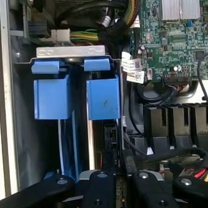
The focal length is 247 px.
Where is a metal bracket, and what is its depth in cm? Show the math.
Position in the image: (67, 51)
Edge pixels: (36, 53), (105, 51)
Apparent span = √((105 − 36)² + (53 − 51)²) = 69 px
True span ≈ 4.4 cm
Depth = focal length × true span / apparent span = 247 × 4.4 / 69 = 15.8 cm
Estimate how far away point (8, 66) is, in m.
0.15
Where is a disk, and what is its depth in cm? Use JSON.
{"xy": [104, 98], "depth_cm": 16.1}
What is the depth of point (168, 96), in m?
0.29
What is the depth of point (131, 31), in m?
0.25
